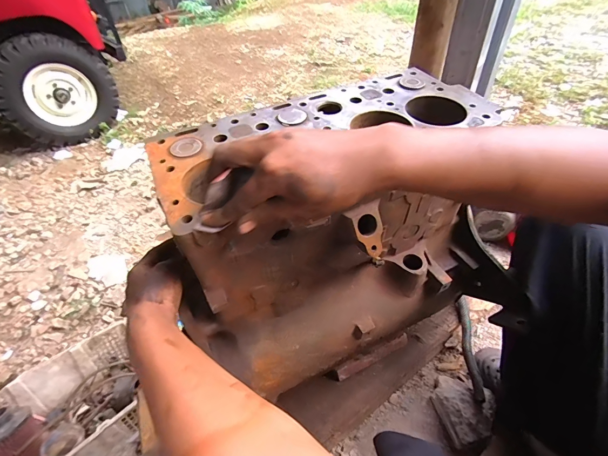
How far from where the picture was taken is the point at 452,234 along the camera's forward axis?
0.56 metres

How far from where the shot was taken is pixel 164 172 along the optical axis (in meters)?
0.35

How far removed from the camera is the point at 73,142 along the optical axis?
2.25 meters

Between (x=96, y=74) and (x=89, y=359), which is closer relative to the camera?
(x=89, y=359)

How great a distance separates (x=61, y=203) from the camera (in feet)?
6.33

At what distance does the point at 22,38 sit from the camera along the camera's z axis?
1.82m

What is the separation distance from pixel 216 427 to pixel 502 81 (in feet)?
8.64

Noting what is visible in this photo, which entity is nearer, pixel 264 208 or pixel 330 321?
pixel 264 208

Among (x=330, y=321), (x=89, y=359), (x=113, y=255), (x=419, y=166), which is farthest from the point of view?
(x=113, y=255)

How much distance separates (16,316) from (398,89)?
70.83 inches

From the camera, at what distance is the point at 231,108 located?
101.60 inches

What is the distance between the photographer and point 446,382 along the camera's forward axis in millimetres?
648

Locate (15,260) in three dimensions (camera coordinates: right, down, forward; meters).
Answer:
(-1.479, 0.168, 1.633)

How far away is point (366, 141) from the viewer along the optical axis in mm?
262

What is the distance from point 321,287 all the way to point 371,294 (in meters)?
0.10

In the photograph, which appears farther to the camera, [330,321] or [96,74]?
[96,74]

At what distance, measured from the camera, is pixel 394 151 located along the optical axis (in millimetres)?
262

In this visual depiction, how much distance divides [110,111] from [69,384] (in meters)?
2.08

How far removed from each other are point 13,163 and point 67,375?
1929 mm

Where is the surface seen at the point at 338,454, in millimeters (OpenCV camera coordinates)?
(64, 414, 581)

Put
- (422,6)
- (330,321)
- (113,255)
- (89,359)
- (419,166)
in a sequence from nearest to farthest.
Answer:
(419,166) → (330,321) → (422,6) → (89,359) → (113,255)

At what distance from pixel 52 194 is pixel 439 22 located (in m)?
2.28

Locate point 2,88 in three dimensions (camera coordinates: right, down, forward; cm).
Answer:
(-176.1, -81.7, 186.1)
